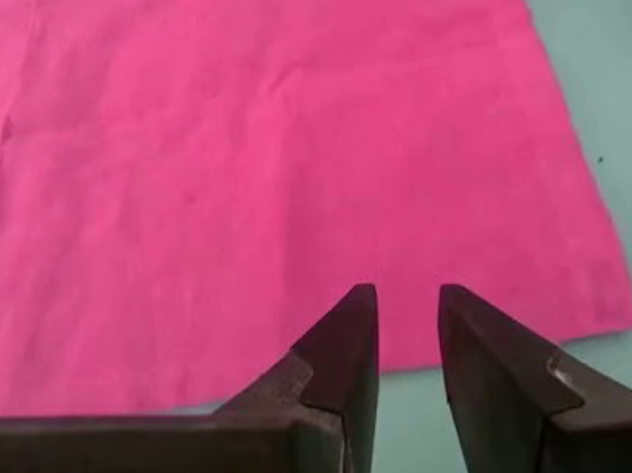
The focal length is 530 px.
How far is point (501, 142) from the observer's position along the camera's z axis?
0.632 ft

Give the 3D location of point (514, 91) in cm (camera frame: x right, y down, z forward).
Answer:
(7.9, -5.8, 20.1)

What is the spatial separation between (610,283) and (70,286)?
0.662ft

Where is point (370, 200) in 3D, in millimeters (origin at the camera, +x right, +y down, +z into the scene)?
(21, -14, 197)

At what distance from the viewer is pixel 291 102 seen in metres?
0.229

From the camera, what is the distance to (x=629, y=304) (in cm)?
15.7

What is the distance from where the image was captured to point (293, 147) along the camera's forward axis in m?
0.218

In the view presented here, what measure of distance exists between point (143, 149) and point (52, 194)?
0.046m

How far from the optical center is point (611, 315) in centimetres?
15.7

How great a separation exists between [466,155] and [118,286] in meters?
0.145

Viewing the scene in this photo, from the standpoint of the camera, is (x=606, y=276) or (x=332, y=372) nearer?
(x=332, y=372)

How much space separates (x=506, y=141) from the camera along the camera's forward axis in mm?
193

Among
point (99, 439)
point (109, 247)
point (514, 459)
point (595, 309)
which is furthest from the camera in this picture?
point (109, 247)

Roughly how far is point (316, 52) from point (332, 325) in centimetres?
18.3

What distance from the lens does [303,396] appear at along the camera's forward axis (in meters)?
0.063

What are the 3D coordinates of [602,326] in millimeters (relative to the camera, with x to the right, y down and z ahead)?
(89, 28, 157)

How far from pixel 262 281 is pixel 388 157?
6.8 centimetres

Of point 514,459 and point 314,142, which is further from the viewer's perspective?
point 314,142

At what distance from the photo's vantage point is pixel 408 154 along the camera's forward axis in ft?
0.662

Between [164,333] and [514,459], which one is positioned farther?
[164,333]

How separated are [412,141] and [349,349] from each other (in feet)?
0.470

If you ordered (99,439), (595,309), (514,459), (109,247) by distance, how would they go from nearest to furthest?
(99,439) → (514,459) → (595,309) → (109,247)

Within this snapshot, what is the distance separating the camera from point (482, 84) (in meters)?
0.207
